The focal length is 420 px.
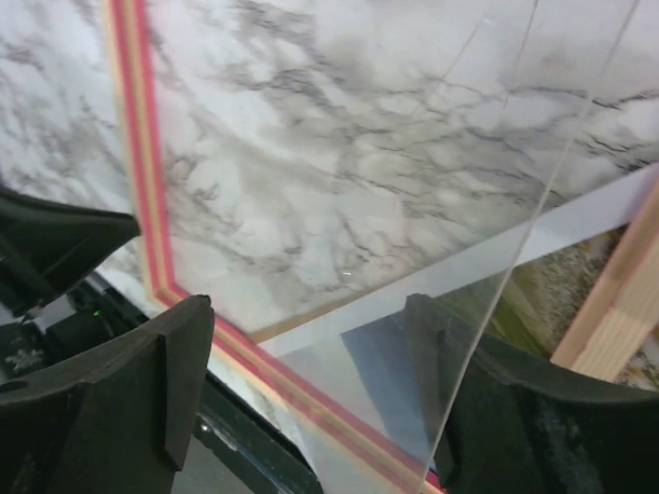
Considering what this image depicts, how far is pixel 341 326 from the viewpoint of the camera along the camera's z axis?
0.891 feet

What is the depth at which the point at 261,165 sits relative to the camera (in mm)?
263

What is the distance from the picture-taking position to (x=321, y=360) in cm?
29.9

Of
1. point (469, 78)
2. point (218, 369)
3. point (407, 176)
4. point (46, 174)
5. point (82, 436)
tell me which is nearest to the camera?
point (82, 436)

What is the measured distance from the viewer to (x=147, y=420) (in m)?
0.094

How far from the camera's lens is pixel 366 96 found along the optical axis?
203 mm

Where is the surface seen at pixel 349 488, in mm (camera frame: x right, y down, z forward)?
(17, 199, 346)

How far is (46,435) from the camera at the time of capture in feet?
0.199

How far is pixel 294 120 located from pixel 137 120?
14.2cm

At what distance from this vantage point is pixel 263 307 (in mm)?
324

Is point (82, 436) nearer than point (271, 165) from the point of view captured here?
Yes

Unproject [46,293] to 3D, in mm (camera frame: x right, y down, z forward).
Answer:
(-203, 34, 300)

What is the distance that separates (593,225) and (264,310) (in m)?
0.229

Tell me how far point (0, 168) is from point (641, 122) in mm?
698

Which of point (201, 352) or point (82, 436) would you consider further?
point (201, 352)

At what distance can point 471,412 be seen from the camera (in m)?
0.087

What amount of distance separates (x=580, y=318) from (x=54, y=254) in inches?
13.07

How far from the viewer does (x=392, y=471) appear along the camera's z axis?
0.303m

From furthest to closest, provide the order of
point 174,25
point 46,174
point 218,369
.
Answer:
1. point 46,174
2. point 218,369
3. point 174,25

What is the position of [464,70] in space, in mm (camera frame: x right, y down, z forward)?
(55, -72, 172)

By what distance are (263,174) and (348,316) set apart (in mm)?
104

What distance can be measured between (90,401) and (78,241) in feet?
0.933

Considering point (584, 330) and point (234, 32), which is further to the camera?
point (234, 32)
